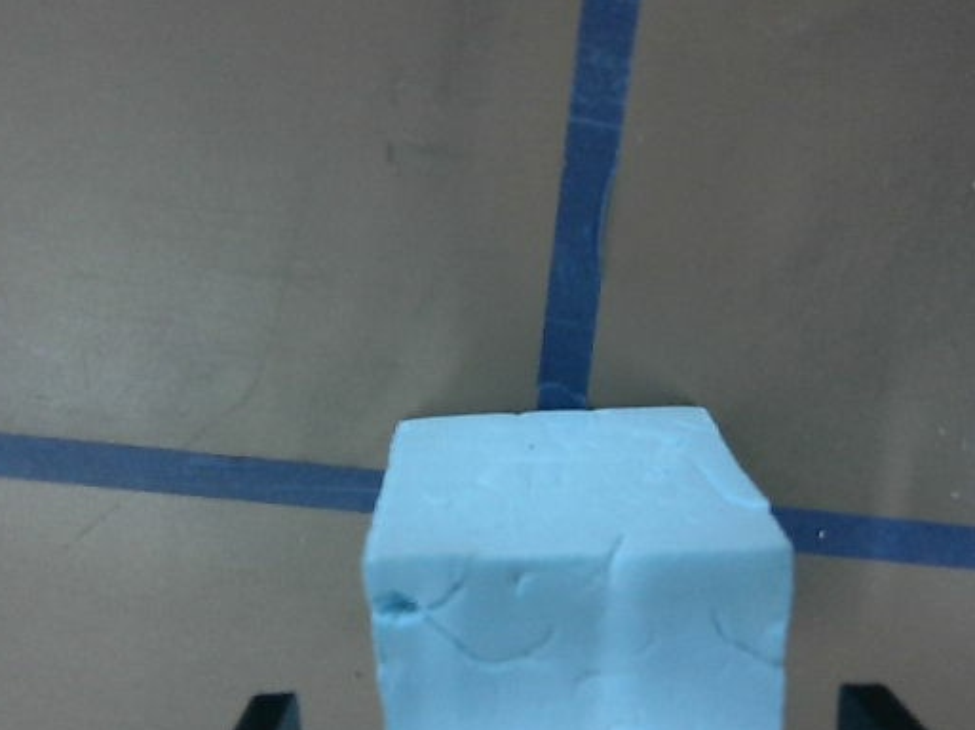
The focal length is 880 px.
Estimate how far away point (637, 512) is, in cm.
13.0
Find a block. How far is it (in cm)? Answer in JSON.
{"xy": [580, 571], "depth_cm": 12.0}
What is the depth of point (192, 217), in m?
0.164
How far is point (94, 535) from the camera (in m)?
0.185
